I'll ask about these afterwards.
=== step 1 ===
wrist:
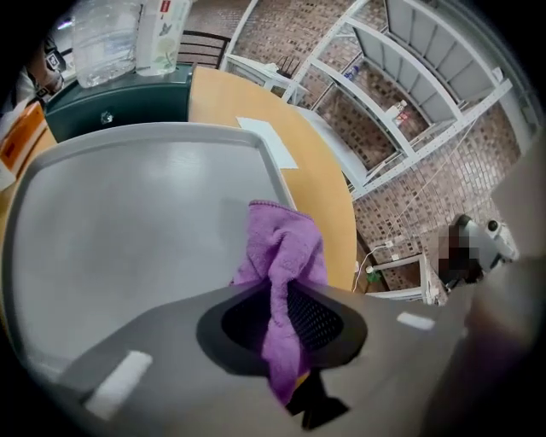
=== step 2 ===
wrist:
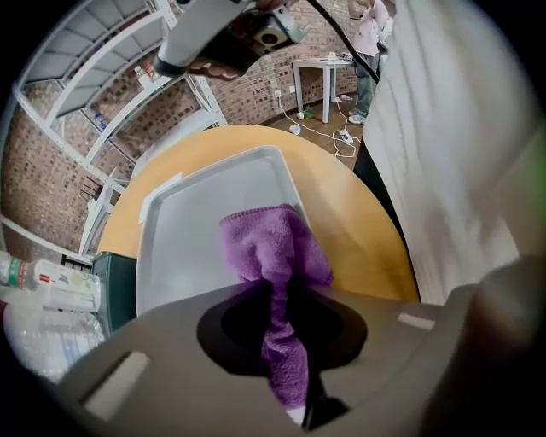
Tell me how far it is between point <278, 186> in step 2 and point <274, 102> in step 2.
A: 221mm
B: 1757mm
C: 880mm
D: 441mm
B
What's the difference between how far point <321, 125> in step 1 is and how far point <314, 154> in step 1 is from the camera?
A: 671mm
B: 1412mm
A
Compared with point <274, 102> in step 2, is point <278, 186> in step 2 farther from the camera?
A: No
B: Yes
A
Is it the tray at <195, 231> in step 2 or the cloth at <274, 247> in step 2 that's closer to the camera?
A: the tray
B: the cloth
B
